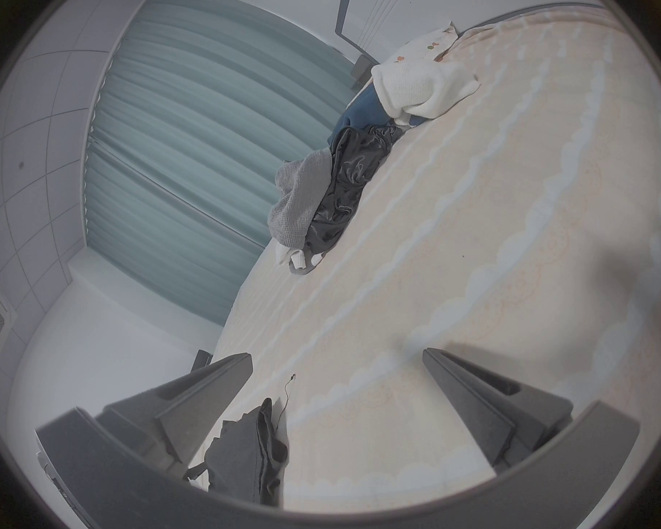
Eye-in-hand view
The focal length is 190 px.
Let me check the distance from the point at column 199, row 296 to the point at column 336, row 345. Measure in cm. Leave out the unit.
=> 259.4
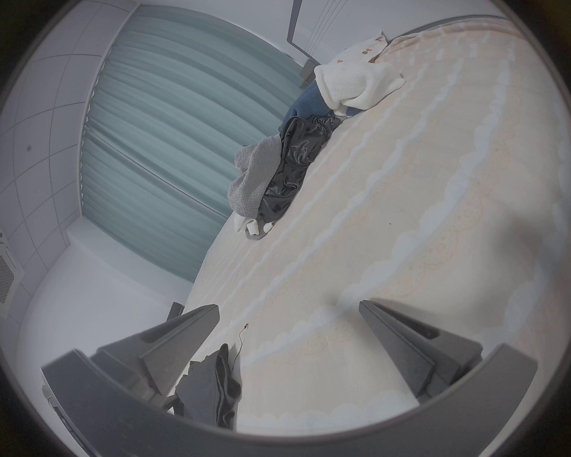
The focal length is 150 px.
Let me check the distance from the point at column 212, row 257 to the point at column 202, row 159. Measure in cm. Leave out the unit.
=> 103.3
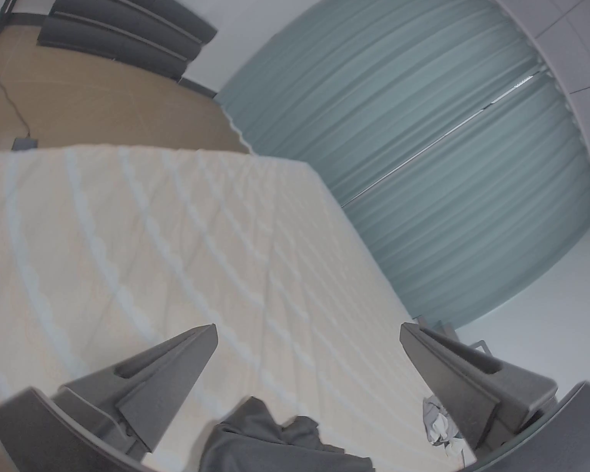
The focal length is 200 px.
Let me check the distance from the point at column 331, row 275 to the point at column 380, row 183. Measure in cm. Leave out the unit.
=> 115.6
